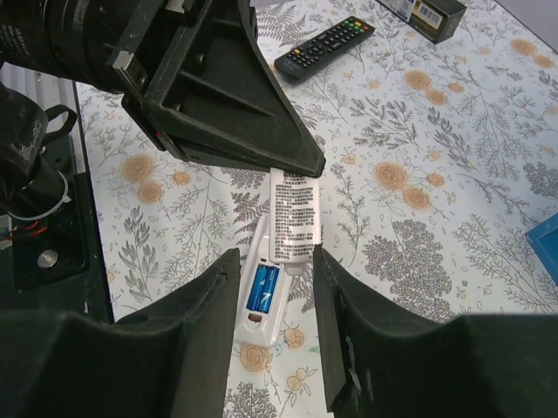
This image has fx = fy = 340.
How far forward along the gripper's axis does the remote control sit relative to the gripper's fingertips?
It's 38.9 cm.
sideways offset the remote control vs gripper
Something like 3.9 cm to the right.
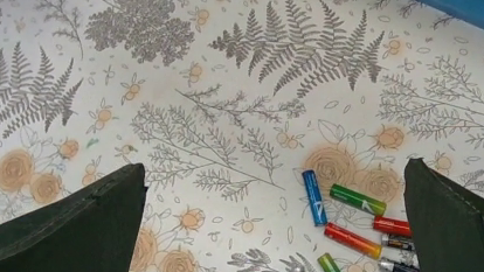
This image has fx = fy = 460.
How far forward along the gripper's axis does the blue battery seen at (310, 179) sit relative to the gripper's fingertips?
It's 11.0 cm.
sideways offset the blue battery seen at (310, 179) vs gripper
Something like 2.5 cm to the right.
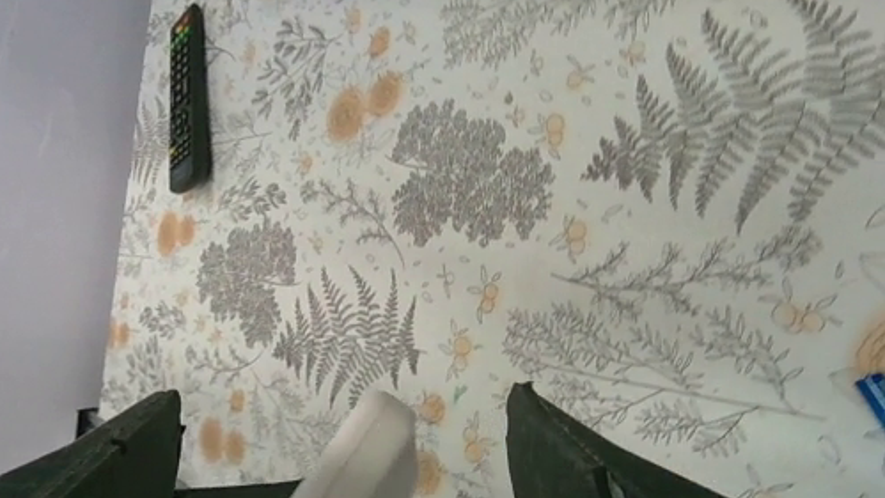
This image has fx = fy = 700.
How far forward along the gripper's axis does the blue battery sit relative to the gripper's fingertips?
It's 6.0 cm.
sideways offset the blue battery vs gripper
Something like 19.1 cm to the right.
